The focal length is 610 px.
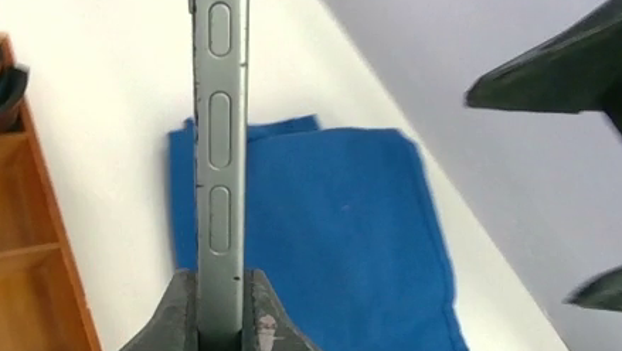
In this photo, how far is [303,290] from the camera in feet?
1.652

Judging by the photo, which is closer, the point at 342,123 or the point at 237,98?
the point at 237,98

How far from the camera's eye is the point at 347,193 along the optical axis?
0.573m

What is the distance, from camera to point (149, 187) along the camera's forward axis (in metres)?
0.502

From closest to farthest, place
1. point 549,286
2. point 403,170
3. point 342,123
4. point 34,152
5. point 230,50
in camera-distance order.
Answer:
point 230,50 < point 34,152 < point 403,170 < point 342,123 < point 549,286

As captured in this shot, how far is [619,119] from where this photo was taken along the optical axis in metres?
0.286

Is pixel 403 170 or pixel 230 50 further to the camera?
pixel 403 170

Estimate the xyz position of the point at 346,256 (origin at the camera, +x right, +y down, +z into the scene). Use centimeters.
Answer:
(2.9, 7.2, 54.4)

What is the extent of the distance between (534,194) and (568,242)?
0.069m

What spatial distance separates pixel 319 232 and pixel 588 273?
15.63 inches

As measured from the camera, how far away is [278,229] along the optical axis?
1.669ft

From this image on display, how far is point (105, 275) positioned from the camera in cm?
44.2

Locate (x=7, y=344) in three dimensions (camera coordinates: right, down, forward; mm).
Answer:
(-199, 111, 374)

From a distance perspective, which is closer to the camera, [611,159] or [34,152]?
[34,152]

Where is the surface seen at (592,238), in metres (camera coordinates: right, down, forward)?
(0.320, 0.074, 0.747)

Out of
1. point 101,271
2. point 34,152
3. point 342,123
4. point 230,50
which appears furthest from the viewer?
point 342,123

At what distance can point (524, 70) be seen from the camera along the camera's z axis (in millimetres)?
252

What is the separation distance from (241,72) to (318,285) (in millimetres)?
442

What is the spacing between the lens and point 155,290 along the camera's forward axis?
1.511 ft

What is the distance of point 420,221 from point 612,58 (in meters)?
0.357

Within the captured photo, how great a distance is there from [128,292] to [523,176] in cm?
51.4

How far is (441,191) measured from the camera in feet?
2.420

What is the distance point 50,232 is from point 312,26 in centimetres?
45.2
